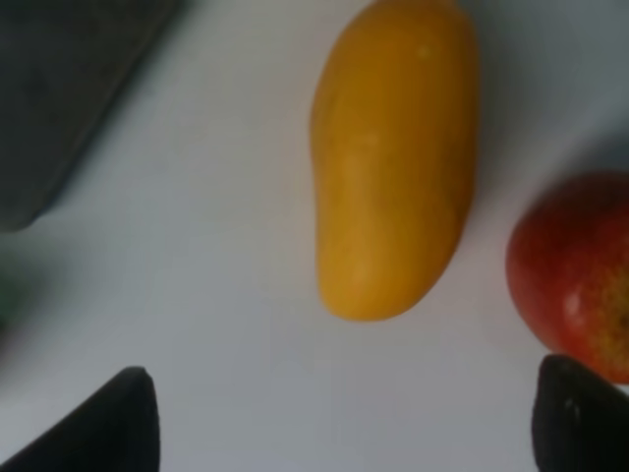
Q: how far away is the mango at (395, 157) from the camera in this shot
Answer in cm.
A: 21.2 cm
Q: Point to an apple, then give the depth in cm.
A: (576, 276), 22.9 cm
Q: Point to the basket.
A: No basket in view
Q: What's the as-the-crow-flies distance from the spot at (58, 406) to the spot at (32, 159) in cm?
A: 10.8 cm
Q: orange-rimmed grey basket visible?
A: No
